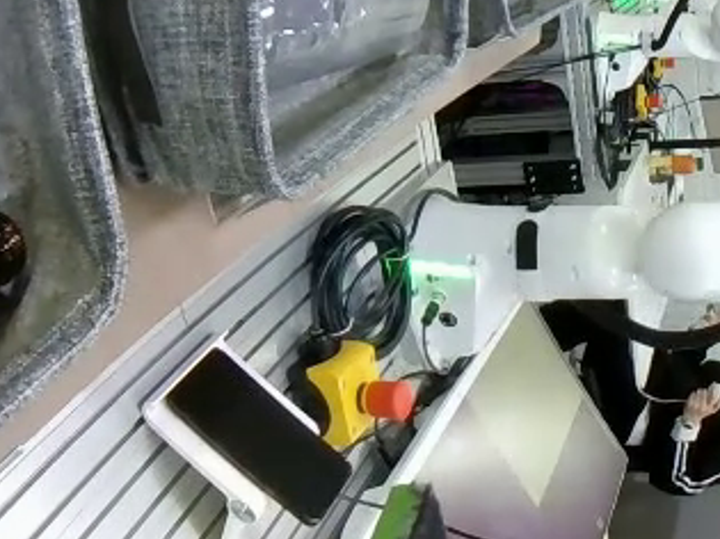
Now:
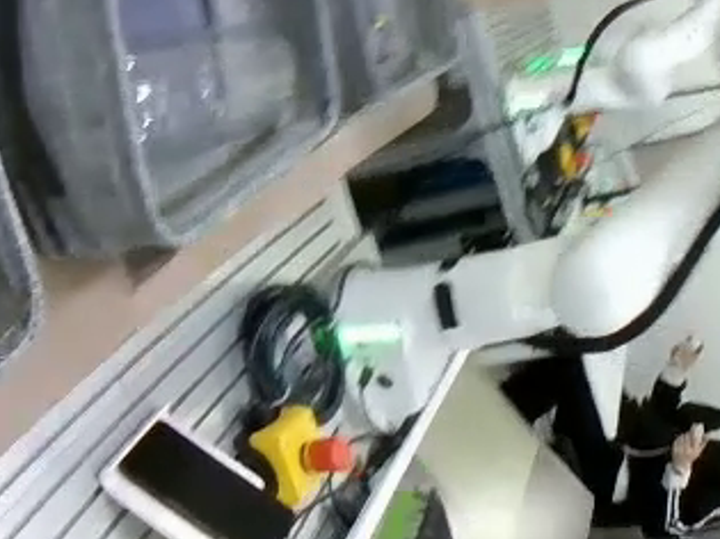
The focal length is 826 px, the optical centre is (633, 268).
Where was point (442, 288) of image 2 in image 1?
[524, 233]
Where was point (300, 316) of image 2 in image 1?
[373, 242]
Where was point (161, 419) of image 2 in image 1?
[216, 346]
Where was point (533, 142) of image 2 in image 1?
[614, 80]
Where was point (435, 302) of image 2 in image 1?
[515, 246]
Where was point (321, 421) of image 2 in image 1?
[379, 356]
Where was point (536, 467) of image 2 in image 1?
[576, 422]
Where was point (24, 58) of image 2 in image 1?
out of view
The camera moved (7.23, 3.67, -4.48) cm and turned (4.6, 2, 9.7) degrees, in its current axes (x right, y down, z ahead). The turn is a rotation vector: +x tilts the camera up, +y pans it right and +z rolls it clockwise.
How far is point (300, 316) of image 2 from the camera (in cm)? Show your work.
Same point in image 1: (373, 242)
Lens distortion: too large to triangulate
Estimated depth ≈ 86.6 cm
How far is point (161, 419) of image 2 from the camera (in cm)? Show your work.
Same point in image 1: (216, 346)
Lens distortion: too large to triangulate
Estimated depth ≈ 61.3 cm
